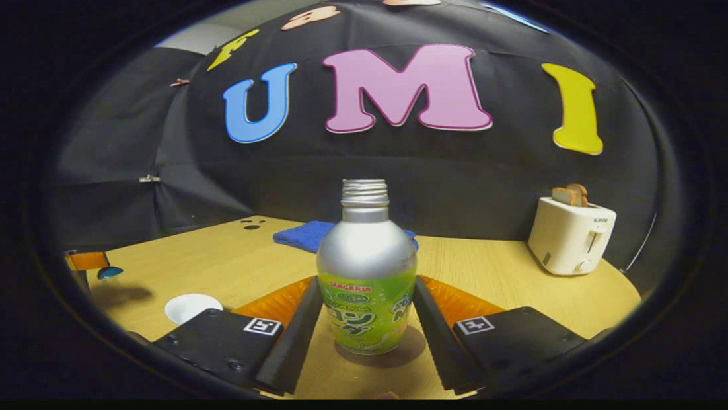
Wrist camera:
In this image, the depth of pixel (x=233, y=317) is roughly 6.4 centimetres.
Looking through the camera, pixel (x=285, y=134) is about 49.5 centimetres away.
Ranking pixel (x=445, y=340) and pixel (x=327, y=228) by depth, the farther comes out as pixel (x=327, y=228).
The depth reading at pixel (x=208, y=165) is 54.0 centimetres.
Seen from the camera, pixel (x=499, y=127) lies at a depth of 32.3 centimetres.
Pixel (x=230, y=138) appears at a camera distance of 54.0 centimetres.
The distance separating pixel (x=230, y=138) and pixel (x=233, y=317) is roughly 71.0 centimetres.
